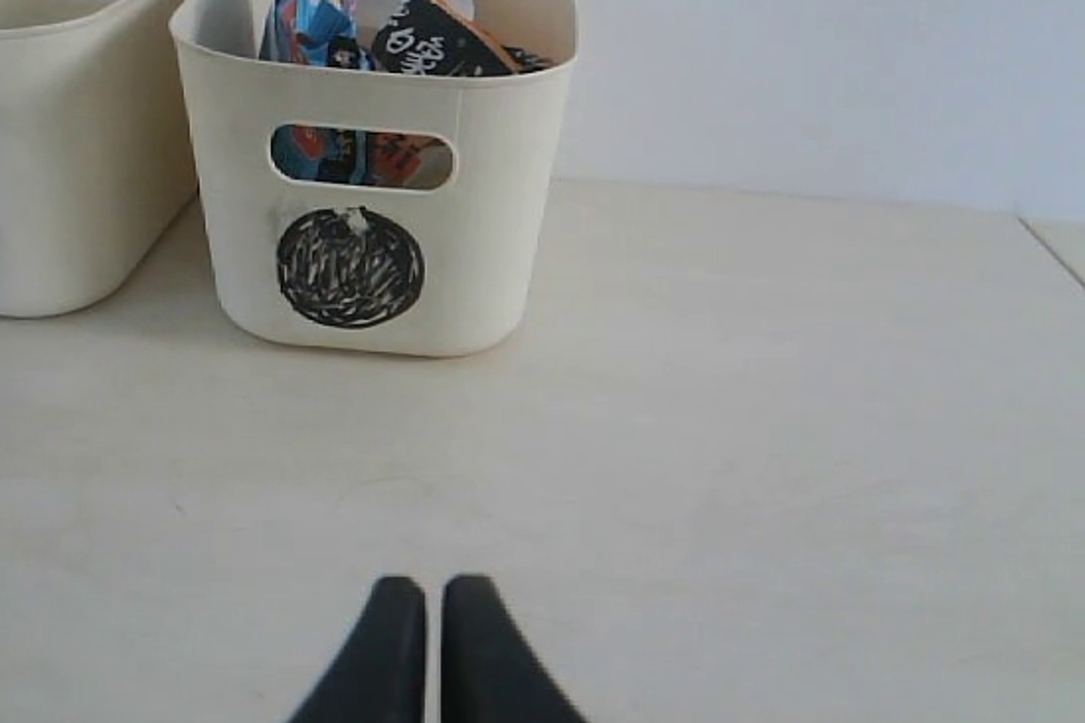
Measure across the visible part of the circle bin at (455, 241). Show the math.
True size: about 15.6 cm
Edge pixels: (196, 154), (554, 154)
Apparent size = 554 - 196 = 358 px
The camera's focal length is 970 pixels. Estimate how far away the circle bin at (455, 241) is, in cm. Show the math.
Distance = focal length * true size / apparent size = 970 * 15.6 / 358 = 42.3 cm
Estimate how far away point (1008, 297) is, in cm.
56.2
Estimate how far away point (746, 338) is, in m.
0.510
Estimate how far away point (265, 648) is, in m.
0.331
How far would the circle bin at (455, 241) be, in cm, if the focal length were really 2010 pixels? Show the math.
Distance = focal length * true size / apparent size = 2010 * 15.6 / 358 = 87.6 cm
